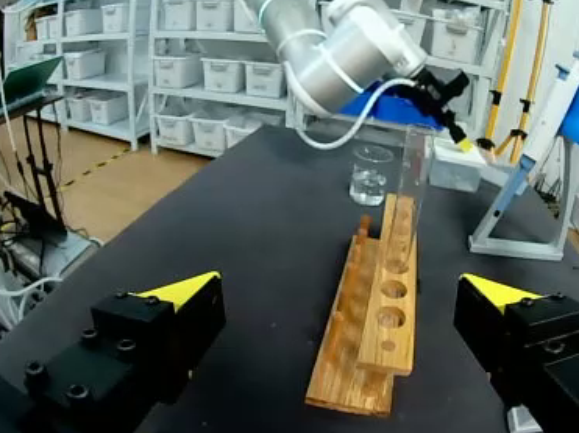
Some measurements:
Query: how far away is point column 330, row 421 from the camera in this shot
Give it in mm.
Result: 229 millimetres
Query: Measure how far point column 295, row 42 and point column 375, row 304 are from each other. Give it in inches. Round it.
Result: 16 inches
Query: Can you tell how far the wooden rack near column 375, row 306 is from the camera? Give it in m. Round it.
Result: 0.23 metres
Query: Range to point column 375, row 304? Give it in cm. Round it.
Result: 23 centimetres
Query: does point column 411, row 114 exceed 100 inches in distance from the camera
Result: no
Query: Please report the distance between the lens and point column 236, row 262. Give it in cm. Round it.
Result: 40 centimetres
